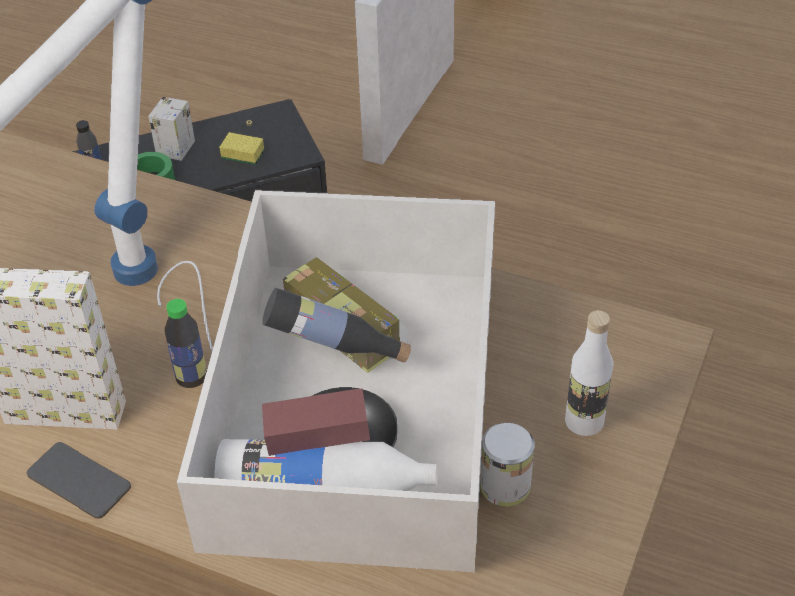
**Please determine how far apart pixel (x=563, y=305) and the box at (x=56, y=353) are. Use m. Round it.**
0.8

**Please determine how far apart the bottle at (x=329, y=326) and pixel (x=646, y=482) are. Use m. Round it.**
0.5

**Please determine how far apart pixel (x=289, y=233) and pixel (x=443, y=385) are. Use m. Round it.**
0.4

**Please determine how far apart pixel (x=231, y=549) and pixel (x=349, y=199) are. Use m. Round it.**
0.6

